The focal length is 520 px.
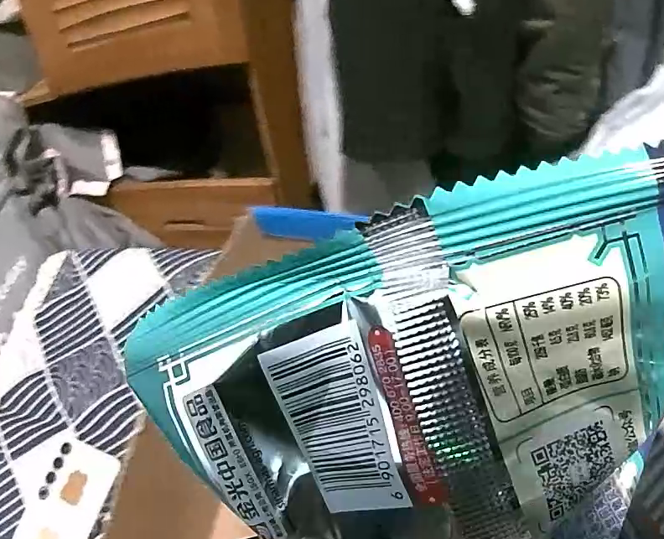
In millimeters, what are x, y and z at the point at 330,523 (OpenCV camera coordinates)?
(-2, 41, 77)

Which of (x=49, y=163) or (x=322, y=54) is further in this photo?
(x=49, y=163)

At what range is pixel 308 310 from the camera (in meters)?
0.071

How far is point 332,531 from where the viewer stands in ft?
0.253

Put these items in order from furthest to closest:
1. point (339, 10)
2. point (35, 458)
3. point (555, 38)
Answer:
point (339, 10)
point (555, 38)
point (35, 458)

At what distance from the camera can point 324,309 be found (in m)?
0.070

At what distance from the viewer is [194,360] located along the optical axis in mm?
77

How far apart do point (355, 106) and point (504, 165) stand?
0.187 metres

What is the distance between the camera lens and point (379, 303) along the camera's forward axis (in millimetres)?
68

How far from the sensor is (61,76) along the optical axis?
718 millimetres

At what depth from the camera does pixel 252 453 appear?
0.077m

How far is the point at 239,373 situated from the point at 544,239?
4.7 cm

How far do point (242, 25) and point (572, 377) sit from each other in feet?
2.150

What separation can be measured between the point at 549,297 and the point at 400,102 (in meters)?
0.514

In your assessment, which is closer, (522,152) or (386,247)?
(386,247)

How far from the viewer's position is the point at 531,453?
0.219 ft

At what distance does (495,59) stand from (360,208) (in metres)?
0.319

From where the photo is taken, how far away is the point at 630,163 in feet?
0.195

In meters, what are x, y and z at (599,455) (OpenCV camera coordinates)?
(0.041, 0.028, 0.067)

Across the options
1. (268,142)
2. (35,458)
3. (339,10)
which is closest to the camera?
(35,458)

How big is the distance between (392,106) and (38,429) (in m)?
0.475

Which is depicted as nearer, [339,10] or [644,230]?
[644,230]

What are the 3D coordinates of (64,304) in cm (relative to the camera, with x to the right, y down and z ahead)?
(-28.0, 2.4, 48.1)
